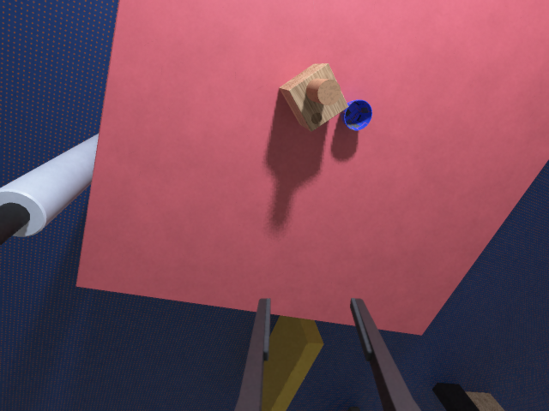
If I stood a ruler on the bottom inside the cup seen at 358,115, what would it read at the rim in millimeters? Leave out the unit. 33
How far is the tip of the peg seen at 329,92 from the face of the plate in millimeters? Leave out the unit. 54
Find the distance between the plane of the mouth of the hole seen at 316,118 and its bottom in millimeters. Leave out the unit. 8
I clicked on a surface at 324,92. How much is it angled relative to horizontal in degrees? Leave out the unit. 0
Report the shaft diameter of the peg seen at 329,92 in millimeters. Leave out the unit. 33
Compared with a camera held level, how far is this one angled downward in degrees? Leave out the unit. 63
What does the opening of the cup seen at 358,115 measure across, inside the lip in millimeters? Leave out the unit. 50
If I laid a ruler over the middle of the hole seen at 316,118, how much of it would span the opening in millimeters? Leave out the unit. 18
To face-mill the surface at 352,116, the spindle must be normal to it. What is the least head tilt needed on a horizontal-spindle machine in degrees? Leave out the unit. 89
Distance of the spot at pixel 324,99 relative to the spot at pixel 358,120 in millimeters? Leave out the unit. 171
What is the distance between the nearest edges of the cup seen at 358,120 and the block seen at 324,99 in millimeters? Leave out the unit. 15
